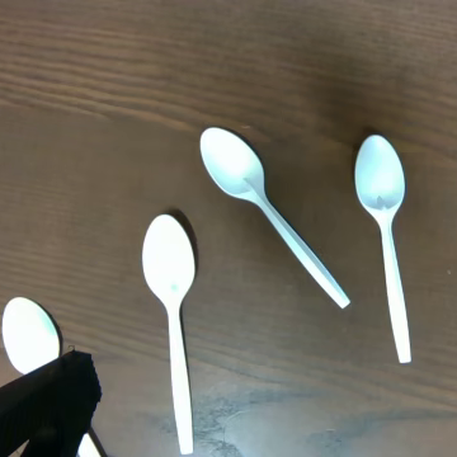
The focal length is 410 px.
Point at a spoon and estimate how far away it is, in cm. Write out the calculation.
Pixel: (377, 170)
Endpoints: (373, 135), (405, 362)
Span in pixels = sqrt((405 - 373)**2 + (362 - 135)**2) = 229 px
Physical span ~ 17.1 cm
Distance from the camera = focal length * physical span / span in pixels = 410 * 17.1 / 229 = 30.6 cm
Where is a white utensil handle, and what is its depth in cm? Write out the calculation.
Pixel: (397, 309)
Endpoints: (385, 223), (405, 361)
Span in pixels = sqrt((405 - 385)**2 + (361 - 223)**2) = 139 px
Physical span ~ 10.2 cm
Distance from the camera = focal length * physical span / span in pixels = 410 * 10.2 / 139 = 30.1 cm
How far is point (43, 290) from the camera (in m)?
0.311
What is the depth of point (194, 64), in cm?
34.8
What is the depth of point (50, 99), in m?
0.342
